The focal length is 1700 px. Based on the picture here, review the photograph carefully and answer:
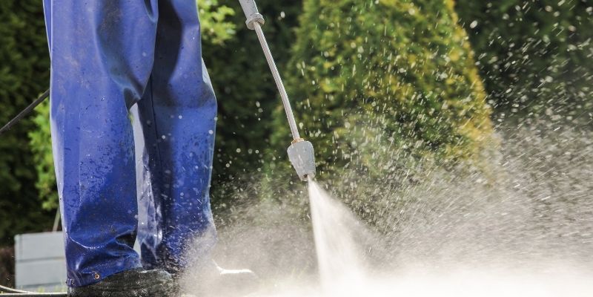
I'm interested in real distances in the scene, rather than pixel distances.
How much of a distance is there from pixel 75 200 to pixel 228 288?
75 centimetres

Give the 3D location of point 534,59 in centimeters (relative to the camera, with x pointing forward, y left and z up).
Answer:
(973, -136, 51)

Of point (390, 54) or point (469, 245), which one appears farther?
point (390, 54)

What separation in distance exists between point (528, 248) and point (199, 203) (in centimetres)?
144

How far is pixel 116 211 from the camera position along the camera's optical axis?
13.0ft

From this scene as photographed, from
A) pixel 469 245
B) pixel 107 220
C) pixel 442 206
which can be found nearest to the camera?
pixel 107 220

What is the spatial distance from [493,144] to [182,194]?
140 inches

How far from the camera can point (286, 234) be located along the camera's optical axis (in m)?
7.72

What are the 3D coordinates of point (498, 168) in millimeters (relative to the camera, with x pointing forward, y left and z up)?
(7910, -939, -95)

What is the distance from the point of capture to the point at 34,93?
10070 millimetres

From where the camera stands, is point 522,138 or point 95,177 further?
point 522,138

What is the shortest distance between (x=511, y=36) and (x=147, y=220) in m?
5.51

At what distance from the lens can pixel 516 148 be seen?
28.6 feet

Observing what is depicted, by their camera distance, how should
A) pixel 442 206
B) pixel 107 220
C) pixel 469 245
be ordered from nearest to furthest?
pixel 107 220, pixel 469 245, pixel 442 206

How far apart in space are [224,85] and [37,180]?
4.15 feet

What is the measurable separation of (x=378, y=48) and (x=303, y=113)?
525 mm

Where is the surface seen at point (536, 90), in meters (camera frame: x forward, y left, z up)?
(9.46, -1.33, 0.32)

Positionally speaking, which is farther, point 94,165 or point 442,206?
point 442,206

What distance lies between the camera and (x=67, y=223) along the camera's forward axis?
3916mm

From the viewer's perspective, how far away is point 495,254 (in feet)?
17.8

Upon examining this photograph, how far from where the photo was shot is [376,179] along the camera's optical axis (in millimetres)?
7551

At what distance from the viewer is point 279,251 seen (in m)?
7.21

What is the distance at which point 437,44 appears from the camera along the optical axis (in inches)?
316
